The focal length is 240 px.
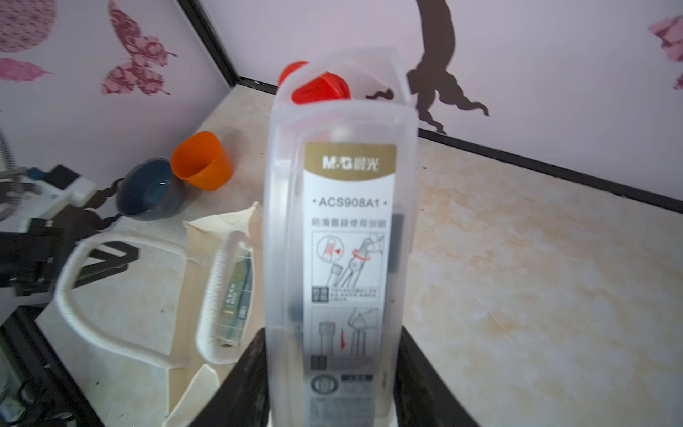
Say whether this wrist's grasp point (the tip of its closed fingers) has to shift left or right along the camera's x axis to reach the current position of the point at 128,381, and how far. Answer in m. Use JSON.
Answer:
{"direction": "left", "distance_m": 0.357}

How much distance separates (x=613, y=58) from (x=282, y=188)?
48.1 cm

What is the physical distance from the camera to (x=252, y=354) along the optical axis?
7.9 cm

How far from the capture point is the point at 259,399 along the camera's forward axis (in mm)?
79

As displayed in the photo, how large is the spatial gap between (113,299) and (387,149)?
2.152ft

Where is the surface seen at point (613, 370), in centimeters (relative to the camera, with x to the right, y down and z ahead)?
(36.5, 19.9, 31.2)

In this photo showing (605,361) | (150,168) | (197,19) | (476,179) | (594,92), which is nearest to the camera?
(605,361)

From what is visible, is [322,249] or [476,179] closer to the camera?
[322,249]

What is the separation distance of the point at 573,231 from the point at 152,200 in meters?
0.848

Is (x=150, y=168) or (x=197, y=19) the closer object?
(x=150, y=168)

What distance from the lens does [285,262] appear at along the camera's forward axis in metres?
0.074

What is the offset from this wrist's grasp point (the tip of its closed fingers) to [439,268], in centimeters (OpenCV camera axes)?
(17.8, 4.5, 30.6)

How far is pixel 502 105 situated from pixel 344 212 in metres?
0.489

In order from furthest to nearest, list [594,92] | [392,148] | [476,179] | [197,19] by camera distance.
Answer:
[197,19] > [476,179] > [594,92] > [392,148]

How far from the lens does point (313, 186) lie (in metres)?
0.068

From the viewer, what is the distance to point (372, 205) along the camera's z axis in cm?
6.9

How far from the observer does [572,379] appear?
1.031ft

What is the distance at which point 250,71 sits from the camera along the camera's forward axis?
703mm

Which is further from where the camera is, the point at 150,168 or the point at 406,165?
the point at 150,168

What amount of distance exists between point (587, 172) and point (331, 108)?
22.74 inches

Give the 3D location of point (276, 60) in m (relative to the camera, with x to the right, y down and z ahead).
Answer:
(-0.146, -0.351, 0.617)

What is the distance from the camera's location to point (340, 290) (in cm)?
7.3

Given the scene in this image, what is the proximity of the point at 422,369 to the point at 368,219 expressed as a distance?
0.046 metres

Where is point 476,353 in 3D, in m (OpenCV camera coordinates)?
(0.206, 0.196, 0.343)

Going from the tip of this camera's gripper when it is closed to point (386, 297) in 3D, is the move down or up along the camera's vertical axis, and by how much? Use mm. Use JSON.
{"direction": "up", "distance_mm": 24}

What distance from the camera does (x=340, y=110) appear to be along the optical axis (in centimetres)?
6.9

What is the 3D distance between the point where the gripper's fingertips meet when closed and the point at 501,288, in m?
0.387
